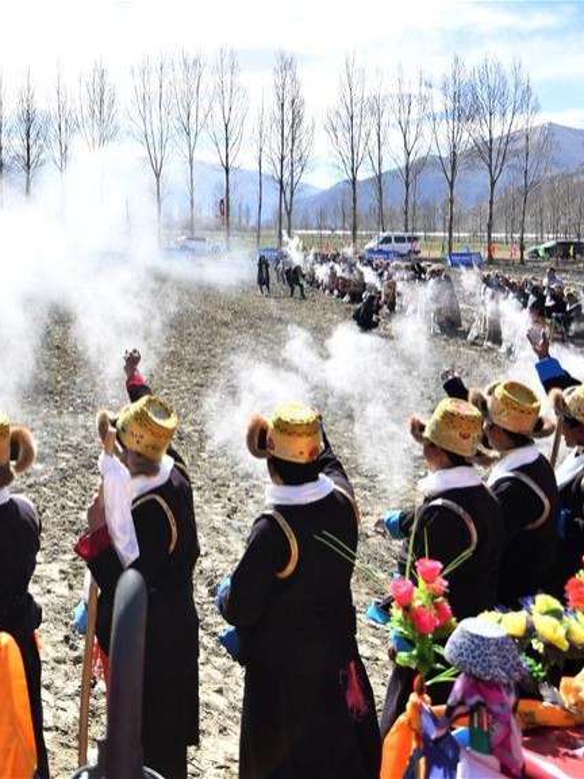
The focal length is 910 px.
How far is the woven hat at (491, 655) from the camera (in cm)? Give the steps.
Edge pixels: (443, 655), (520, 655)
Physical span: about 22.7 cm
Span in the image = 520 - 443 = 77 px
Depth = focal length * physical span / span in the image = 910 * 22.7 / 77 = 268.3 cm
